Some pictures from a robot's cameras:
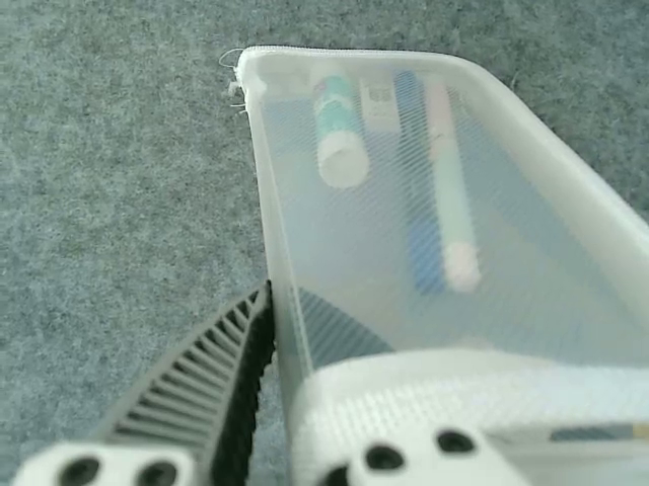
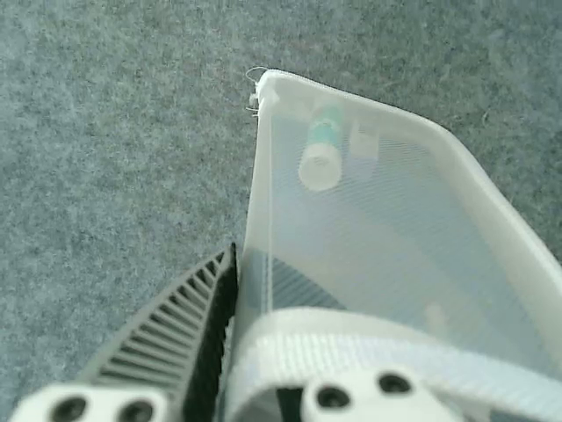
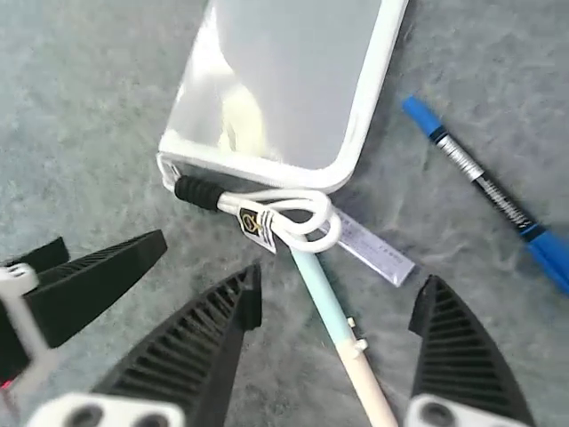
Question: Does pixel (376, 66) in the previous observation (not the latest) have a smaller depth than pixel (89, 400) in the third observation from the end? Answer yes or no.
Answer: no

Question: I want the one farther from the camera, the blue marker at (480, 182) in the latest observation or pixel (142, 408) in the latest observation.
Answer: blue marker at (480, 182) in the latest observation

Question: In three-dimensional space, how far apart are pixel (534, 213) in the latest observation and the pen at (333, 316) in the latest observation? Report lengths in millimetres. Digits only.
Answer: 119

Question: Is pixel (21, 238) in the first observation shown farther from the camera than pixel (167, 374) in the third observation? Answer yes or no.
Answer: yes

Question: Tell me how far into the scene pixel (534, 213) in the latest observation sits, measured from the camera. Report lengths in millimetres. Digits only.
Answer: 210

